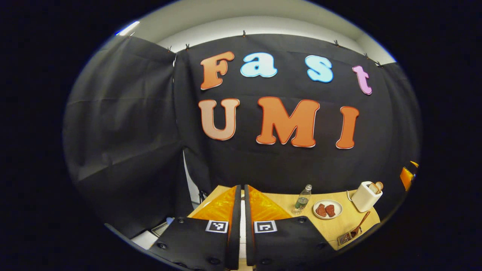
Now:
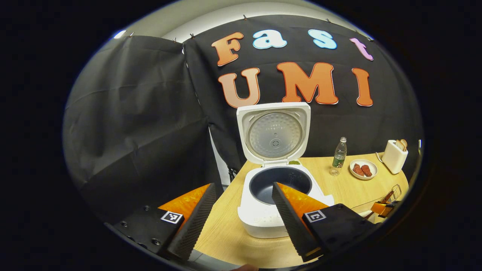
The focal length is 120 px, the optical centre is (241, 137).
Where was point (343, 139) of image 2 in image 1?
[308, 187]
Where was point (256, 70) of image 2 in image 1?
[236, 101]
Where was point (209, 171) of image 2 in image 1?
[179, 192]
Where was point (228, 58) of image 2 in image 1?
[212, 82]
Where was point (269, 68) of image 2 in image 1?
[250, 101]
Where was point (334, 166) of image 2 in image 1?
[296, 208]
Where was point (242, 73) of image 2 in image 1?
[222, 102]
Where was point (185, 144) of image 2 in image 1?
[156, 165]
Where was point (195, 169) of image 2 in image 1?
[164, 189]
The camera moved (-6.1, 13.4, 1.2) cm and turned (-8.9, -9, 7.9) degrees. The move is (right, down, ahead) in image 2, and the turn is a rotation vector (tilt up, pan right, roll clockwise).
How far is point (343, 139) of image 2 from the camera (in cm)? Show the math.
Same point in image 1: (308, 187)
Lens distortion: too large to triangulate
Estimated depth ≈ 40.2 cm
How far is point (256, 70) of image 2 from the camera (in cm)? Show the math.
Same point in image 1: (236, 101)
Lens distortion: too large to triangulate
Estimated depth ≈ 69.1 cm
